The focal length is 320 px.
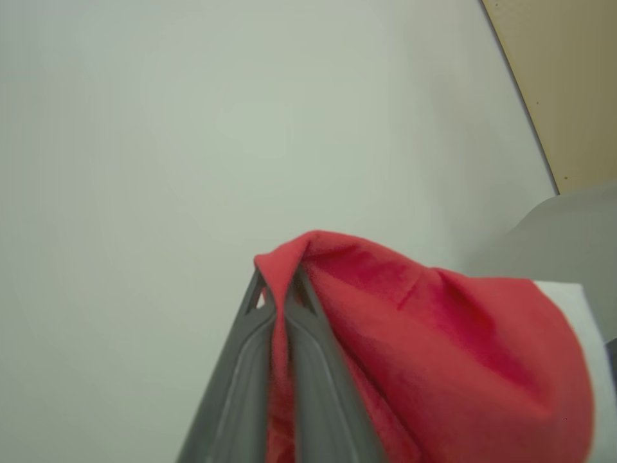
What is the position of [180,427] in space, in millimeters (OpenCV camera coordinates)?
(-277, 429, 635)

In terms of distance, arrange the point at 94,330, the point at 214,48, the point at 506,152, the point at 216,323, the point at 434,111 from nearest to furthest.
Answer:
the point at 94,330 < the point at 216,323 < the point at 214,48 < the point at 434,111 < the point at 506,152

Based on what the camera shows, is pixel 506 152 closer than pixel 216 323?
No

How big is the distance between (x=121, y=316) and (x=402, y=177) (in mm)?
925

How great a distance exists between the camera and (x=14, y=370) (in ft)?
1.694

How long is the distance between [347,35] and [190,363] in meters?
1.095

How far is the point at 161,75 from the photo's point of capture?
0.745m

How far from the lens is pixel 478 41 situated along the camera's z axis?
4.626 ft

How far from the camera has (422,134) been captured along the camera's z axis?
1.172 m

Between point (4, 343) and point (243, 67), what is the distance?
2.749 ft

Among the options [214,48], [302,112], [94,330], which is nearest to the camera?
[94,330]

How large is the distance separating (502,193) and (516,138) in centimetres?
32.0

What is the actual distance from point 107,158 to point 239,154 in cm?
30.9

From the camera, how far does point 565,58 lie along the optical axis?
1.200 metres

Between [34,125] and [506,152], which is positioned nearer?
[34,125]

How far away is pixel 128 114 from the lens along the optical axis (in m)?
0.703

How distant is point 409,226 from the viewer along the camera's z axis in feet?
3.532

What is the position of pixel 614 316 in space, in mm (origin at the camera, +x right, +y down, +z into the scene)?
(473, 131, 490)

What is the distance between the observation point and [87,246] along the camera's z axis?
2.031ft

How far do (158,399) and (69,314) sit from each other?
0.839 ft

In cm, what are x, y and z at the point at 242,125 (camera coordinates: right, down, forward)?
(-17.7, -28.3, 83.5)

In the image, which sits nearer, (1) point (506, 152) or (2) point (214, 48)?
(2) point (214, 48)

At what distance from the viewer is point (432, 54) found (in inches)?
50.02
